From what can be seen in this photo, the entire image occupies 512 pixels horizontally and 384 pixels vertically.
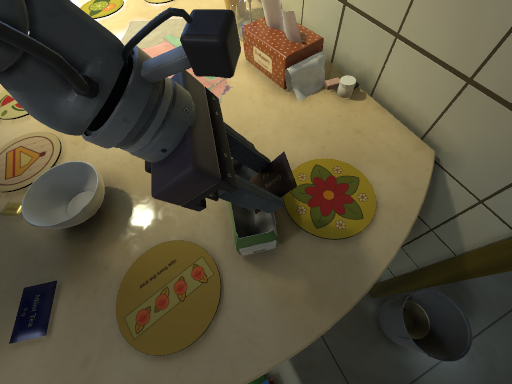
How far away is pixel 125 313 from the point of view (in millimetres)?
337

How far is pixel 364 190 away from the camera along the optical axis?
15.90 inches

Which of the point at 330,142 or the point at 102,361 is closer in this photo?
the point at 102,361

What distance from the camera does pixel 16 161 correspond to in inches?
19.45

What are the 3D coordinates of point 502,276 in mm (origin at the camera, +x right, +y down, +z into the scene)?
(1059, 363, 996)

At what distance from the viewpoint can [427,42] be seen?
0.380 metres

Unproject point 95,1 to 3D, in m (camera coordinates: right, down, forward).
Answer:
(-0.582, -0.691, 0.841)

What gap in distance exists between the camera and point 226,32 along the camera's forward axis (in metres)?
0.111

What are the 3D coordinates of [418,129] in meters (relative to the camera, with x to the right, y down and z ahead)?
(0.324, -0.125, 0.463)

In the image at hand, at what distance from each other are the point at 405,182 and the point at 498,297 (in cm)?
102.7

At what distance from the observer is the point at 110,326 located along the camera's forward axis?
33.4 cm

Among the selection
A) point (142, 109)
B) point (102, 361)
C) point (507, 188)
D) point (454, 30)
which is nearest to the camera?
point (142, 109)

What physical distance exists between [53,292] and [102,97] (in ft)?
1.271

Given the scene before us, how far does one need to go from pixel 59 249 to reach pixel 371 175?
0.561 metres

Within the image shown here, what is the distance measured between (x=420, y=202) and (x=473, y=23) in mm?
260

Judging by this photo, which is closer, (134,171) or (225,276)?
(225,276)

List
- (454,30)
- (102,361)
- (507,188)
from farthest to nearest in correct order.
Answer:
(507,188)
(454,30)
(102,361)

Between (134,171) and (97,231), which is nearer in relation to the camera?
(97,231)

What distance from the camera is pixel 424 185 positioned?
1.328 ft

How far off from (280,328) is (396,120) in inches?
17.80

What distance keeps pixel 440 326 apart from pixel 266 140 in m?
0.942

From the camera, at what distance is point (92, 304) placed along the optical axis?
0.350 meters

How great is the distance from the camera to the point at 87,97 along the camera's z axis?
120 millimetres
